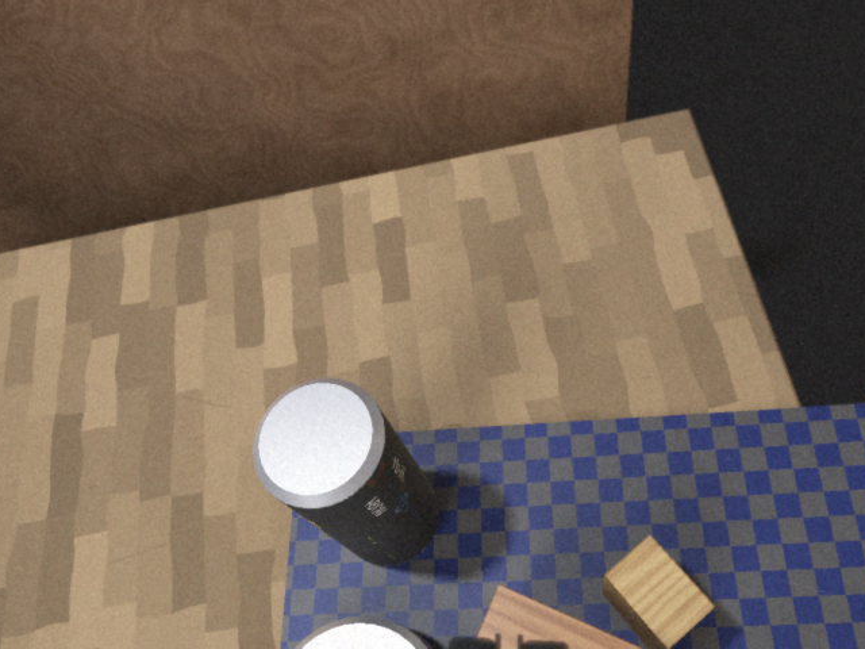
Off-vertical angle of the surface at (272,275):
90°
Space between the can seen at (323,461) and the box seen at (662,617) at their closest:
0.090 m
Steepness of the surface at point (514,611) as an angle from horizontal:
0°
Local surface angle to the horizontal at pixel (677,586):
0°
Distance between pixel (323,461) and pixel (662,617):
0.156 m
